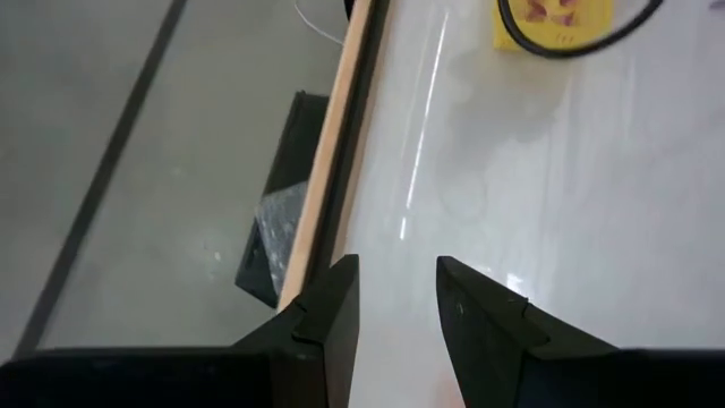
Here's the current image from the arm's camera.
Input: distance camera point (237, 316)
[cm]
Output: 119.1 centimetres
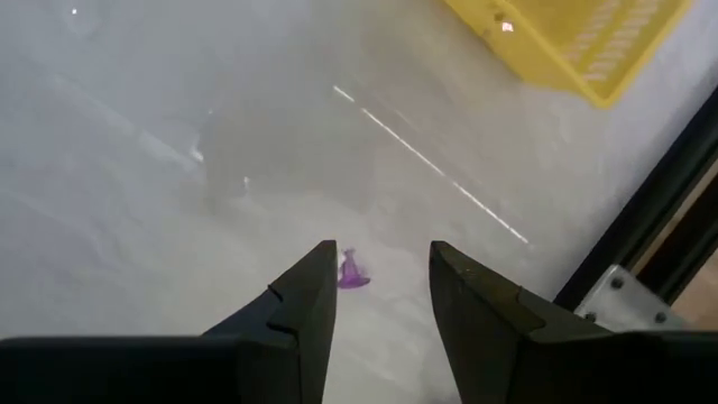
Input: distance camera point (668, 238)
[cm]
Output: 28.1 centimetres
